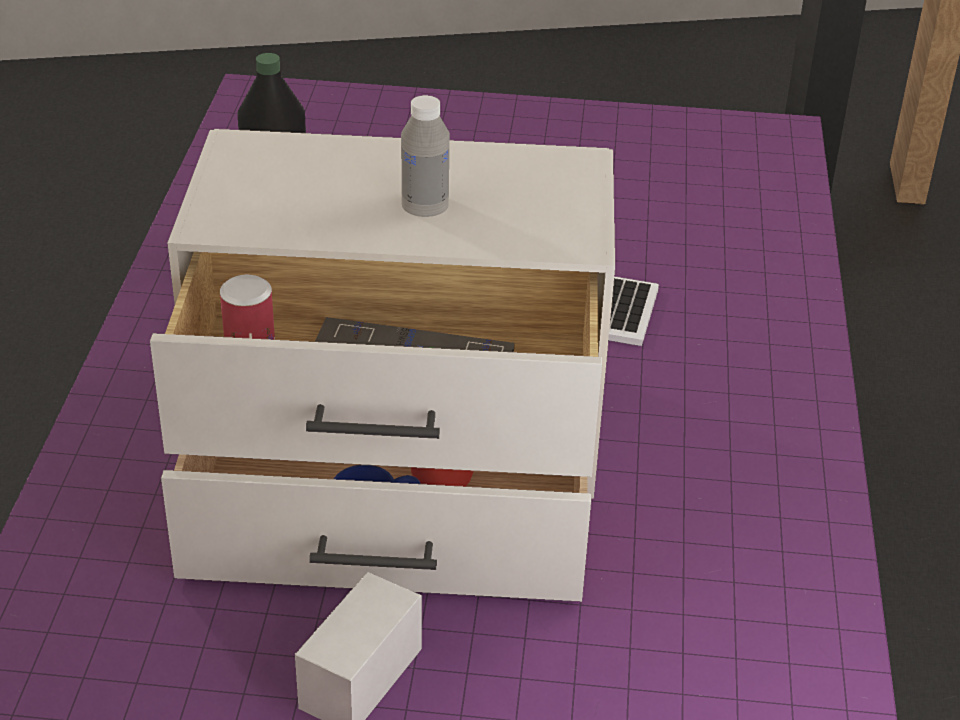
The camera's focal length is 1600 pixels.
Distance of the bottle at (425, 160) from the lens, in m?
Roughly 1.68 m.

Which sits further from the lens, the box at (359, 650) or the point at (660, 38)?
The farther one is the point at (660, 38).

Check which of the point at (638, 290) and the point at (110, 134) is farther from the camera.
The point at (110, 134), by depth.

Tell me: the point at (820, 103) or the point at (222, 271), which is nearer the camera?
I'd say the point at (222, 271).

